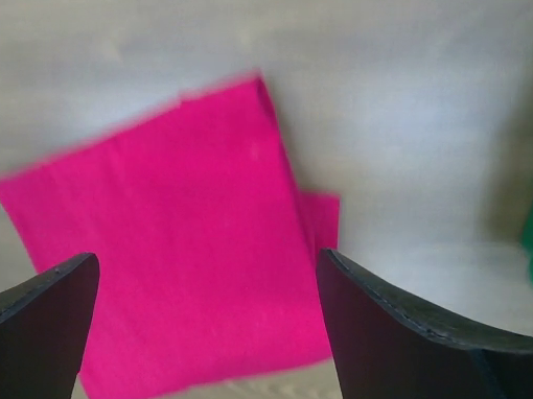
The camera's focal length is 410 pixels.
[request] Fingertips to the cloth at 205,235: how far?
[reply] About 17.1 cm.
